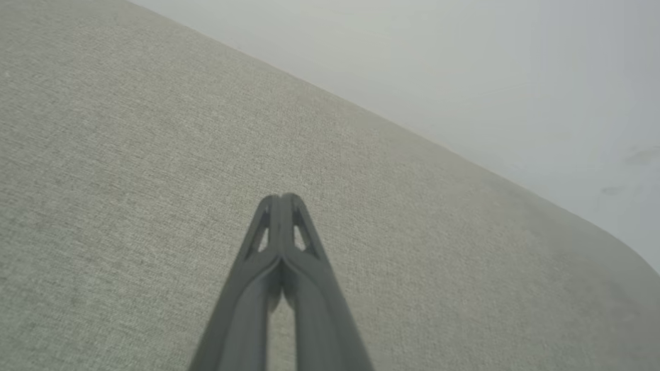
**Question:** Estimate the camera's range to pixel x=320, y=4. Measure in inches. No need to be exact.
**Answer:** roughly 23 inches

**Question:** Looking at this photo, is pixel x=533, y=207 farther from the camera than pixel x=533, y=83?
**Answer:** no

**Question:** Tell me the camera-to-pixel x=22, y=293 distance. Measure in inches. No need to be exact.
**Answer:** roughly 6 inches

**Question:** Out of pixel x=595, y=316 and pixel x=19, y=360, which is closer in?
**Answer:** pixel x=19, y=360

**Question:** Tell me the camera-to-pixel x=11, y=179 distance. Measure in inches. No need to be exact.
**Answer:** roughly 7 inches

